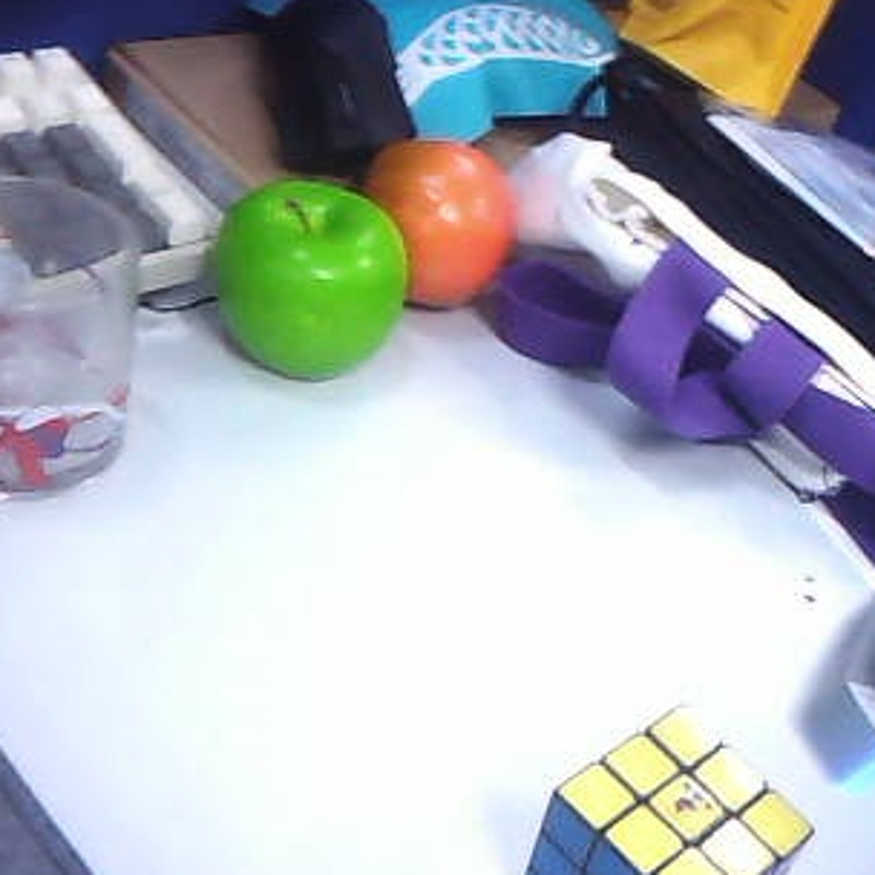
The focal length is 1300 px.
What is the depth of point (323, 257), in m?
0.525
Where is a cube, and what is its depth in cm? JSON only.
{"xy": [660, 859], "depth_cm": 36.0}
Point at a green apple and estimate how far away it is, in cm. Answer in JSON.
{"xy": [306, 277], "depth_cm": 52.2}
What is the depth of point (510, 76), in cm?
69.6
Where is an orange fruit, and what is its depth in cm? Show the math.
Position in the image: (438, 220)
Edges: (420, 140), (480, 292)
Size in the image = sqrt((480 - 420)^2 + (292 - 140)^2) = 163 px
Physical size ≈ 7.3 cm
Depth = focal length * physical size / size in the image = 1300 * 7.3 / 163 = 58.2 cm
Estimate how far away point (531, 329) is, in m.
0.609
